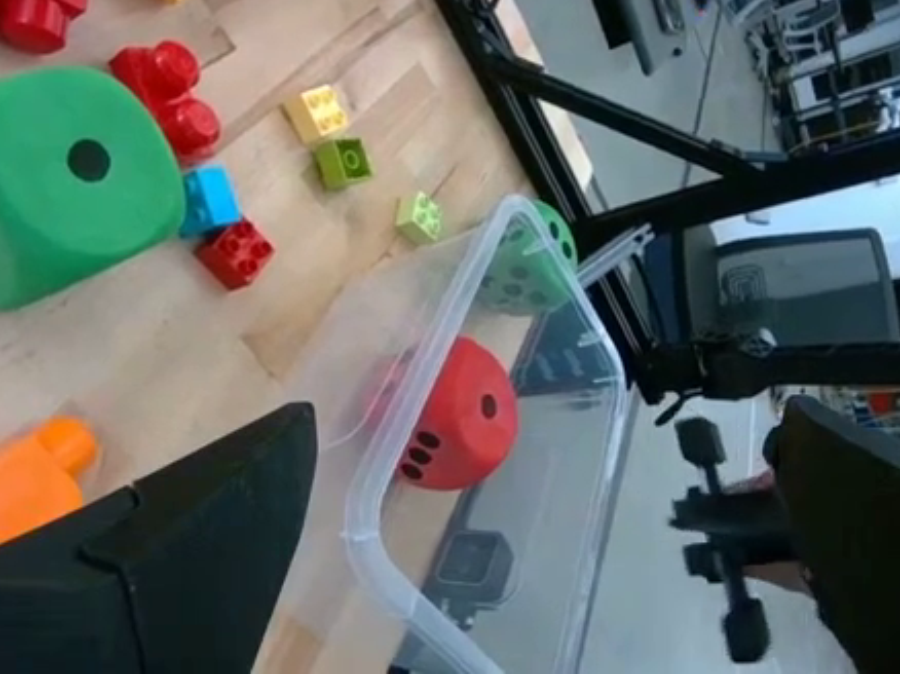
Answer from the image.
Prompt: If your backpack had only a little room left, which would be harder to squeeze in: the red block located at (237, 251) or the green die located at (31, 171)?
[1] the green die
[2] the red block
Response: [1]

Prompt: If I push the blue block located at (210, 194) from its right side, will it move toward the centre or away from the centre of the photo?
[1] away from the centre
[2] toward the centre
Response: [1]

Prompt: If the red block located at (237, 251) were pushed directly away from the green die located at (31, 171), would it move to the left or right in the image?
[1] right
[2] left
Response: [1]

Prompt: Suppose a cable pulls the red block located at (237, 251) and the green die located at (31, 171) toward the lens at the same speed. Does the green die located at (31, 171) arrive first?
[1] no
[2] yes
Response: [2]

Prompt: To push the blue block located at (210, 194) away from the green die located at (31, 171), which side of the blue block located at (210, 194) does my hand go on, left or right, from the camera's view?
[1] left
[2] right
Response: [1]

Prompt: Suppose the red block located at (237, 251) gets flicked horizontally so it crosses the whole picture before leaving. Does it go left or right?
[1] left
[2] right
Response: [2]

